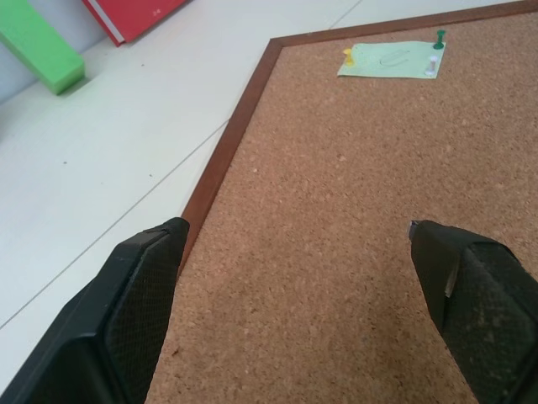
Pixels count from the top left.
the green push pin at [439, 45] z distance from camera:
25.8 cm
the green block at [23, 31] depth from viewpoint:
40.6 cm
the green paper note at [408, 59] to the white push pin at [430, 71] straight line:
2.5 cm
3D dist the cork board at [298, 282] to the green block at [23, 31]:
47.1 cm
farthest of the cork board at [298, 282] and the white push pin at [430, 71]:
The white push pin
